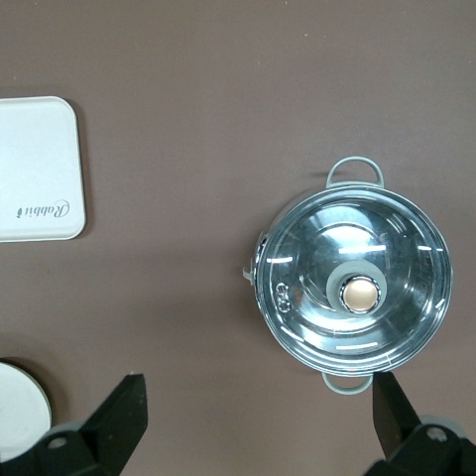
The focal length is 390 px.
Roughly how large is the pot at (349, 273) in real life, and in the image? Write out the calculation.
Physical size: about 24.6 cm
Edge pixels: (284, 208), (420, 349)
Size in the image = sqrt((420 - 284)^2 + (349 - 208)^2) = 196 px
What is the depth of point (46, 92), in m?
0.589
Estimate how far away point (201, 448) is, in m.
0.643
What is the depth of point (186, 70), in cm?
57.9
